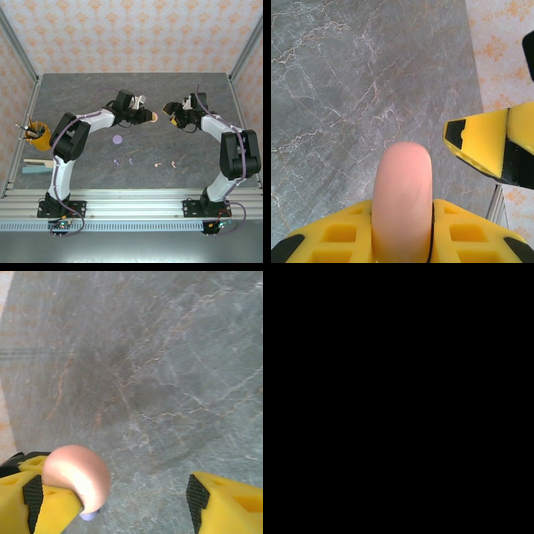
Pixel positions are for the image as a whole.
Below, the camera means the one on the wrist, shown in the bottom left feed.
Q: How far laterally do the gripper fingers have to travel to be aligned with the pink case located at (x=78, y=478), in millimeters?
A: For the pink case located at (x=78, y=478): 22 mm left.
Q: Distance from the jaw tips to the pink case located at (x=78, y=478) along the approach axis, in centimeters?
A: Something like 2.9 cm.
